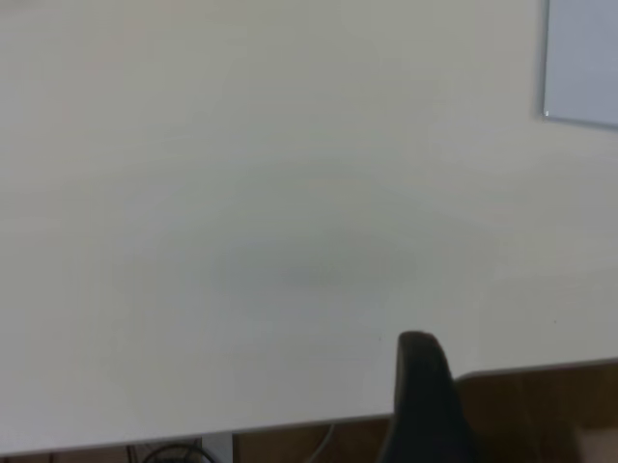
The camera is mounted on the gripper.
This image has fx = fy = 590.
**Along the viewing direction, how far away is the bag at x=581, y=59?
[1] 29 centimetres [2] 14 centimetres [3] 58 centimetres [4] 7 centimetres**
[3]

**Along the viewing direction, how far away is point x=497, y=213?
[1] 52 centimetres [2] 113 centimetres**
[1]

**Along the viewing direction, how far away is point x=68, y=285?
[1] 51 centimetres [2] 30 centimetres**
[1]

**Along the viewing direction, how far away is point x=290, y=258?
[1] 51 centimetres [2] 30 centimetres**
[1]

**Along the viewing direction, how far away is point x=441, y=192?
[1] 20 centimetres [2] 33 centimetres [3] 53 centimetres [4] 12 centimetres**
[3]

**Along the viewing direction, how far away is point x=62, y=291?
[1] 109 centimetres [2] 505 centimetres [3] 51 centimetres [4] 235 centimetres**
[3]

